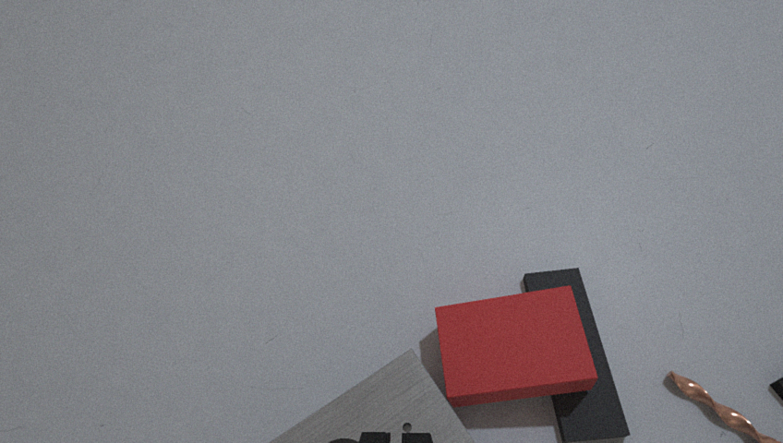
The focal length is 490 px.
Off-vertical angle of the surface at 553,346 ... 82°
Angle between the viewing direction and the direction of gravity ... 31°
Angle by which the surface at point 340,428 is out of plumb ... 90°
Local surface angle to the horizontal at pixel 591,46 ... 0°
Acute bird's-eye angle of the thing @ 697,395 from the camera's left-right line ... 43°
